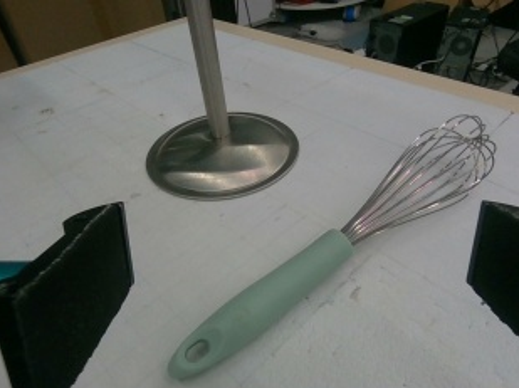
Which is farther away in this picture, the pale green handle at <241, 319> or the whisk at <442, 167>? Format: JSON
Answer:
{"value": "whisk"}
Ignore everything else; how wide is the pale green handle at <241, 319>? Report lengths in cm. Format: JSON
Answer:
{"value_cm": 2.4}
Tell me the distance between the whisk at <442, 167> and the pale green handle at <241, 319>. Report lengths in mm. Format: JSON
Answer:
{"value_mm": 224}
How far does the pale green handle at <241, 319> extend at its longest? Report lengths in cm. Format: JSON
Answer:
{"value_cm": 12.7}
